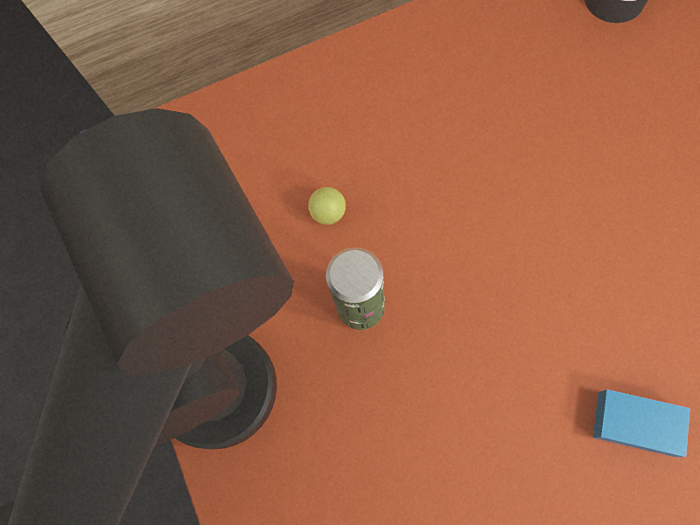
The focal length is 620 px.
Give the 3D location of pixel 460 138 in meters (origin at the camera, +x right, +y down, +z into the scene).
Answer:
(0.134, -0.150, 0.748)

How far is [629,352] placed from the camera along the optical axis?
0.661 meters

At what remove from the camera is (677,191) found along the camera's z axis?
711 mm

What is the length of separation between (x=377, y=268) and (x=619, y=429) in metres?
0.293

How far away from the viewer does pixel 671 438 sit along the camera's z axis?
607 mm

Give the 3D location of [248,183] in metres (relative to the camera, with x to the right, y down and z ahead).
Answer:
(-0.122, -0.096, 0.748)

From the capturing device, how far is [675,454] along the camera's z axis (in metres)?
0.602

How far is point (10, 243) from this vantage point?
1717mm

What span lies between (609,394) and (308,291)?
33.4 cm

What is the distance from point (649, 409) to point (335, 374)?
32.0 centimetres

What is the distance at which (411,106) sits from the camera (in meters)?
0.766

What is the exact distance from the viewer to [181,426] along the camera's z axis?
0.488 m

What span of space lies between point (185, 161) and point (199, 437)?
399 millimetres

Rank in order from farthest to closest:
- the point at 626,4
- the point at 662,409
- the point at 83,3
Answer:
the point at 83,3 > the point at 626,4 > the point at 662,409

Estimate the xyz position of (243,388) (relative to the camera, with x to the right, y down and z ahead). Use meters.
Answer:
(-0.109, 0.128, 0.632)

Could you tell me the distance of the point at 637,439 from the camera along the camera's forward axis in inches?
23.96

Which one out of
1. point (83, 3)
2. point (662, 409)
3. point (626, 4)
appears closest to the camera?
point (662, 409)

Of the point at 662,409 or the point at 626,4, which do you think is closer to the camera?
the point at 662,409

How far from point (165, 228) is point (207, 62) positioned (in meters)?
0.972

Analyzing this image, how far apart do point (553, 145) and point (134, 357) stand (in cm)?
58.9

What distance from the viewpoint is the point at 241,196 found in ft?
1.087

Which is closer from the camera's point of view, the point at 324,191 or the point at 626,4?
the point at 324,191

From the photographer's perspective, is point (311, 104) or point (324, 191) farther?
point (311, 104)
